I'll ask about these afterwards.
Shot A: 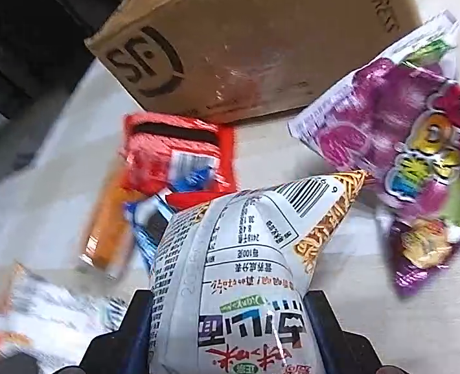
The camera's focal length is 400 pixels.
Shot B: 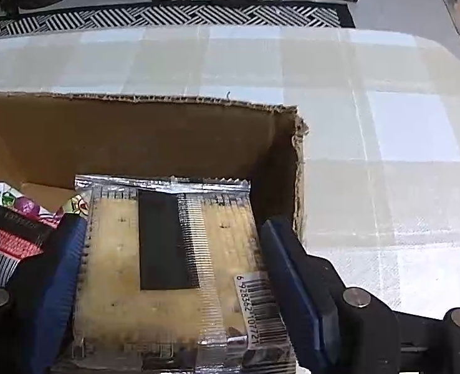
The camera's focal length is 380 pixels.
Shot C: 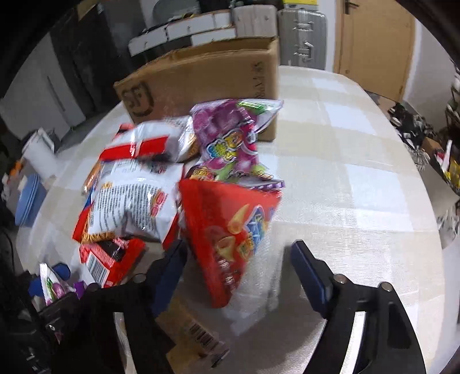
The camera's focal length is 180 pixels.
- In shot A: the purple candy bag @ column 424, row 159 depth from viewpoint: 0.152 m
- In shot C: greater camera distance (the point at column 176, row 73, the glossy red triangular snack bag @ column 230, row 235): The point at column 176, row 73
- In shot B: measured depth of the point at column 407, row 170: 0.266 m
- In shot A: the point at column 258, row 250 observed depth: 0.103 m
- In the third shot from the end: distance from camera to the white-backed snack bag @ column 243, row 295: 0.092 m
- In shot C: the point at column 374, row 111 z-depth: 0.228 m
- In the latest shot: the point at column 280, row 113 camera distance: 0.224 m
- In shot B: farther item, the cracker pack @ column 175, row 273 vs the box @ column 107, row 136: The box
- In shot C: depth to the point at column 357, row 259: 0.110 m
